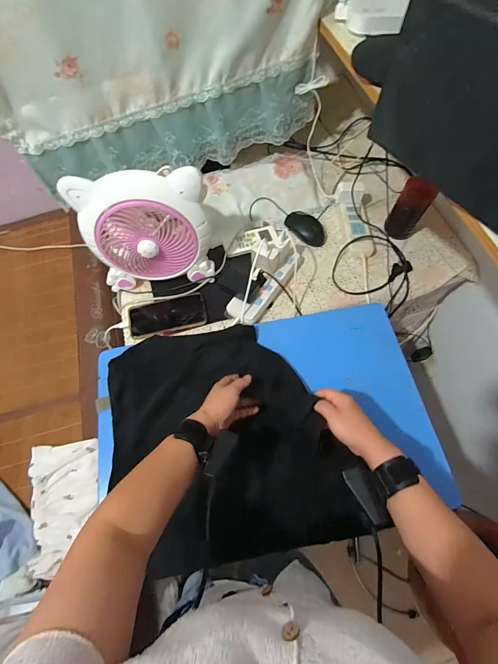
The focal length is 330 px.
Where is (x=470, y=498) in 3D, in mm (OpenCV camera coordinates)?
(614, 461, 912)

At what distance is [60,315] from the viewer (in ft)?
3.51

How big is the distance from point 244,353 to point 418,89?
458mm

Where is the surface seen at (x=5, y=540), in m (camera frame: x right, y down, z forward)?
(-0.563, 0.480, 0.759)

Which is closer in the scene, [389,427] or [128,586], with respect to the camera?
[128,586]

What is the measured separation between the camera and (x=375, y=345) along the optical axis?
25.52 inches

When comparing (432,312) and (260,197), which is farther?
(432,312)

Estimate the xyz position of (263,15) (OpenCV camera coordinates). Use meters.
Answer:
(0.025, -0.565, 0.586)

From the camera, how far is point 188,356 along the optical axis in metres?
0.64

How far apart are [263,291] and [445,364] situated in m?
0.62

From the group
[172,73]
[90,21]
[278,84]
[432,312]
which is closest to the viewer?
[90,21]

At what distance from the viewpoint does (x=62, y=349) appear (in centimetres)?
103.0

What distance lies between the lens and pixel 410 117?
416 mm

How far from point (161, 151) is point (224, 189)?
0.533 feet

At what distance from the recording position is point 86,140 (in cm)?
67.6

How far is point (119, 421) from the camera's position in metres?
0.59

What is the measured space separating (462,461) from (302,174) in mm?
904

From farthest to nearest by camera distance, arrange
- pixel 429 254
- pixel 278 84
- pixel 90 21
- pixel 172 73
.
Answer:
pixel 429 254
pixel 278 84
pixel 172 73
pixel 90 21

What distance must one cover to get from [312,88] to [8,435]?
1.16 metres

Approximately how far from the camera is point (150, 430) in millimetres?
587

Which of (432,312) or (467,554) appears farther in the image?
(432,312)

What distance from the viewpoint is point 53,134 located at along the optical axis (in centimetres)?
64.6

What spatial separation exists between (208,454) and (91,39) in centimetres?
69.7
